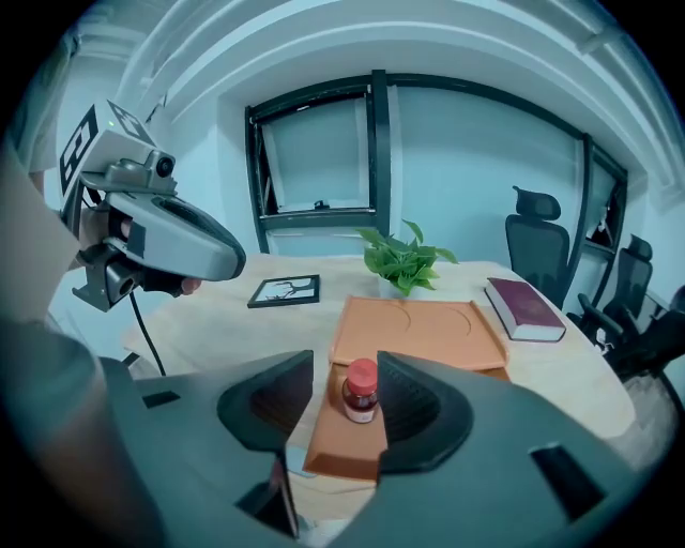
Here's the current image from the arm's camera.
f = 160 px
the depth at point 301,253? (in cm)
Around 123.1 cm.
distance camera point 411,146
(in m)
Around 0.782 m.
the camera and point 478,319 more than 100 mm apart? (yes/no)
Yes.
